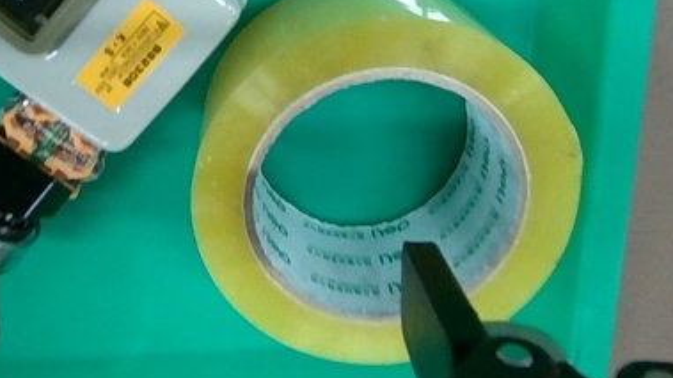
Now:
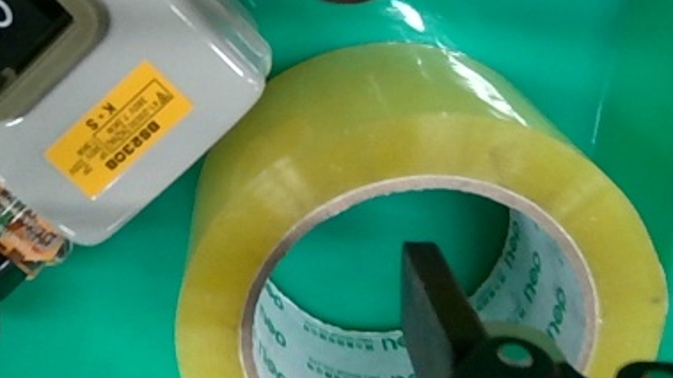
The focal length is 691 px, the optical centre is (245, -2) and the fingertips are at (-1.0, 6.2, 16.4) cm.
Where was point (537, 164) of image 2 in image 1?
[463, 51]
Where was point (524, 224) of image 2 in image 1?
[476, 117]
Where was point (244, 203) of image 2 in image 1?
[233, 106]
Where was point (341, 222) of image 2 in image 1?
[318, 121]
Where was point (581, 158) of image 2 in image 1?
[499, 44]
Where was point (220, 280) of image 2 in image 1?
[221, 171]
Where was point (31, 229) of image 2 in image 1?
[69, 152]
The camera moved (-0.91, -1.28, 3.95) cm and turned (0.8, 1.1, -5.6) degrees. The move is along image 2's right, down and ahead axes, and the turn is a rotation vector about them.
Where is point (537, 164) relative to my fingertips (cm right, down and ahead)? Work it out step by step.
Same point in image 1: (463, 51)
Lens distortion: small
Corrected for the turn = (463, 51) rotated by (-0.8, -1.1, 5.6) degrees = (442, 81)
Parallax in x = 442 − 537 = -95 px
Pixels from centre = 442 − 245 = 197 px
Depth = (focal length × move right − pixels from centre × move ahead) / parallax = (691 × (-0.91) − 197 × 3.95) / (-95) = (-628.81 − 778.15) / (-95) = -1406.96 / (-95) = 14.8 cm
Right of the camera = (x − centre x) × depth / focal length = (537 − 245) × 14.8 / 691 = 6.3 cm
Down from the camera = (y − centre y) × depth / focal length = (164 − (-2)) × 14.8 / 691 = 3.6 cm
From the fingertips = (right, down, depth) − fingertips = (6.3, 3.6, 14.8) − (-1.0, 6.2, 16.4) = (7.3, -2.6, -1.6) cm
Between the fingers? no
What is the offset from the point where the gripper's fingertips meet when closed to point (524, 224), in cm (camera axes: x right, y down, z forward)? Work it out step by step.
Same point in image 1: (476, 117)
Lens distortion: small
Corrected for the turn = (476, 117) rotated by (-0.8, -1.1, 5.6) degrees = (449, 147)
Parallax in y = 147 − 224 = -77 px
Pixels from centre = 147 − (-2) = 149 px
Depth = (focal length × move down − pixels from centre × move ahead) / parallax = (691 × (-1.28) − 149 × 3.95) / (-77) = (-884.48 − 588.55) / (-77) = -1473.03 / (-77) = 19.1 cm
Right of the camera = (x − centre x) × depth / focal length = (524 − 245) × 19.1 / 691 = 7.7 cm
Down from the camera = (y − centre y) × depth / focal length = (224 − (-2)) × 19.1 / 691 = 6.2 cm
From the fingertips = (right, down, depth) − fingertips = (7.7, 6.2, 19.1) − (-1.0, 6.2, 16.4) = (8.7, 0.0, 2.7) cm
Between the fingers? no
